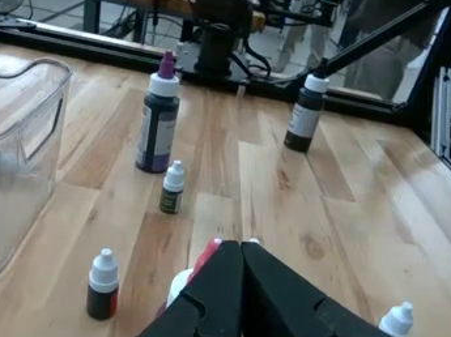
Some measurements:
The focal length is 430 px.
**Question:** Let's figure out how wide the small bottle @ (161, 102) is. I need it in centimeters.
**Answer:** about 3.3 centimeters

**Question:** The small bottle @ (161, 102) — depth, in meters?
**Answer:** about 0.395 meters

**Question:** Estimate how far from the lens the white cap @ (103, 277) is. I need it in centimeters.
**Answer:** about 25.0 centimeters

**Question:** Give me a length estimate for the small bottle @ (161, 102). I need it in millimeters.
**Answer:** about 118 millimeters

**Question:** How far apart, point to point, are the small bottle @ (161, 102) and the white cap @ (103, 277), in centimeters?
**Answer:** about 19.8 centimeters

